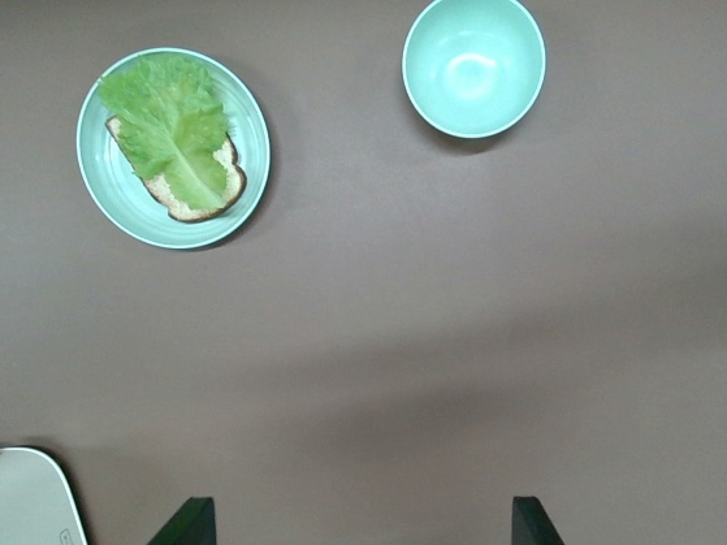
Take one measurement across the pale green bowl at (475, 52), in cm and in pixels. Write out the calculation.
True size ≈ 13.5 cm
Edges: (402, 68), (544, 68)
Apparent size = 544 − 402 = 142 px
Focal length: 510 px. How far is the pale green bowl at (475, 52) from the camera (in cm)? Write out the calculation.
Depth = focal length × true size ÷ apparent size = 510 × 13.5 ÷ 142 = 48.5 cm
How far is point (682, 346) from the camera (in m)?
0.567
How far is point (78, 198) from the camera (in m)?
0.546
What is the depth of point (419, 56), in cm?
49.7
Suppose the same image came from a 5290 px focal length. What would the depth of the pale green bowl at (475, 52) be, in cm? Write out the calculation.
Depth = focal length × true size ÷ apparent size = 5290 × 13.5 ÷ 142 = 502.9 cm
